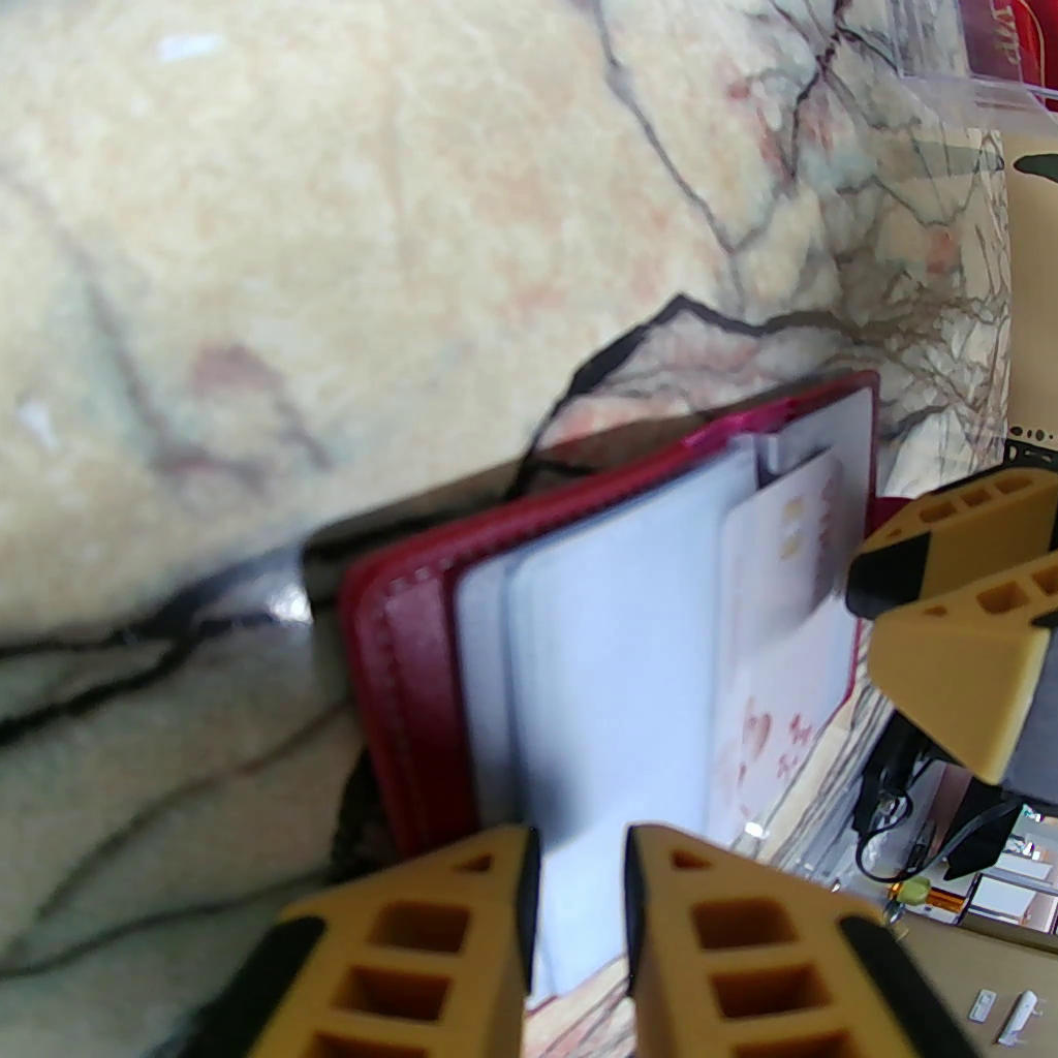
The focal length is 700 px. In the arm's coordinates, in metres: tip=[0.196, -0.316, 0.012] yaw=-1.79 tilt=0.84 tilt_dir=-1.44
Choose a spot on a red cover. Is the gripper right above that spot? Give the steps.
Red cover: pixel (398, 622)
Going straight down, the gripper lands at: (546, 825)
Gap right in the image ≈ -0.022 m
Gap up in the image ≈ 0.038 m
Image right, in the arm's axes = (cos(yaw), sin(yaw)) = (cos(-1.79), sin(-1.79)) = (-0.217, -0.976)
Image up, in the arm's axes = (-sin(yaw), cos(yaw)) = (0.976, -0.217)
Move = gap right * image right + gap up * image up = -0.022 * (-0.217, -0.976) + 0.038 * (0.976, -0.217) = (0.042, 0.013) m
Goal = tip + move = (0.196, -0.316) + (0.042, 0.013) = (0.238, -0.303) m
Distance to move = sqrt(0.042^2 + 0.013^2) = 0.044 m
Lined up (within 0.02 m)? 0.044 >= 0.02, so no
